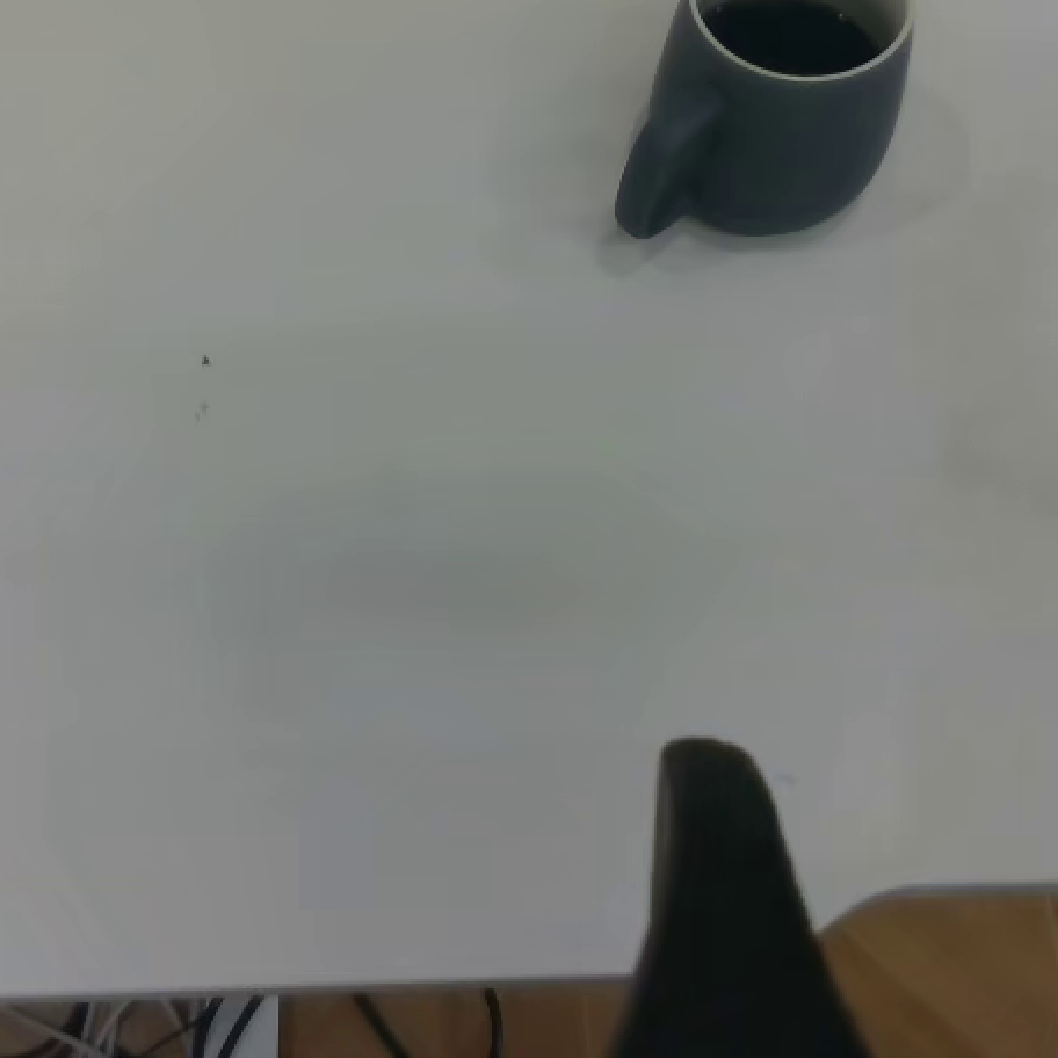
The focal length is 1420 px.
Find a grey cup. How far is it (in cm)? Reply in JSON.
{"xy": [792, 84], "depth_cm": 48.5}
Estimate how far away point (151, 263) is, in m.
0.567
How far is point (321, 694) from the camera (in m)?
0.486
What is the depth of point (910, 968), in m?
1.274
